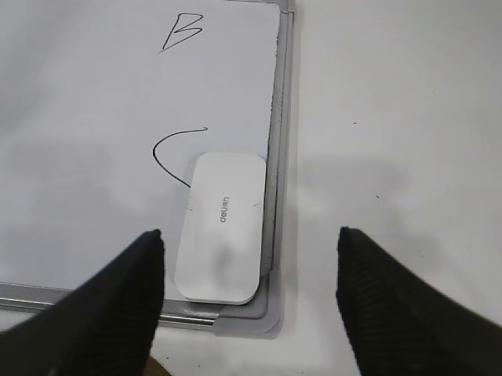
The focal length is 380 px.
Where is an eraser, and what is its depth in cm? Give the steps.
Pixel: (221, 227)
Endpoints: (183, 224), (262, 230)
Size in the image = sqrt((262 - 183)^2 + (230 - 224)^2) = 79 px
Actual size ≈ 6.1 cm
Distance = focal length * actual size / size in the image = 380 * 6.1 / 79 = 29.3 cm
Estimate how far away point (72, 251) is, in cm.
31.9
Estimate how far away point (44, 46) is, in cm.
47.5
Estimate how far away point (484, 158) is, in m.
0.383
